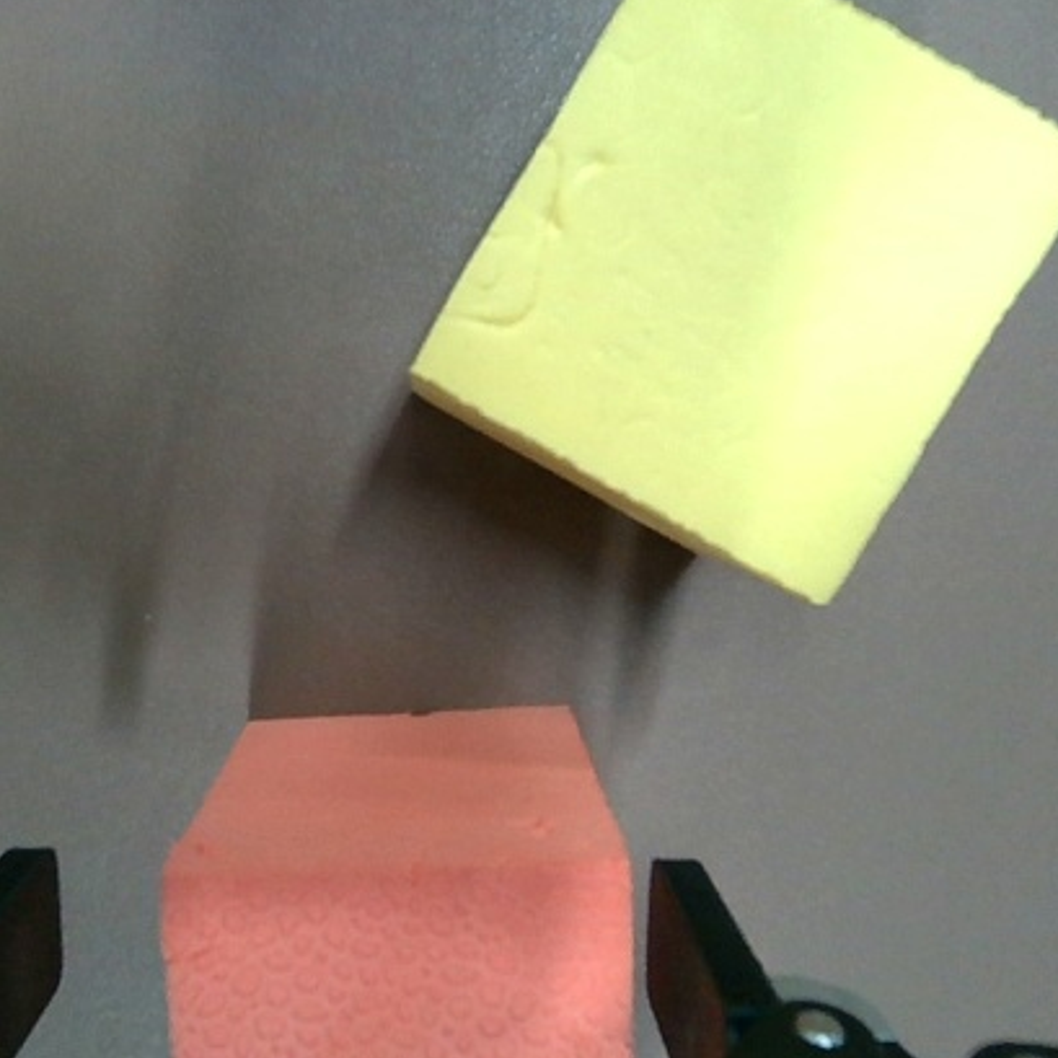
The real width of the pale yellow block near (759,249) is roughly 2in.
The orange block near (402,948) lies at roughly 5in from the camera.
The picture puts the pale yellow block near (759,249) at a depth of 5in.
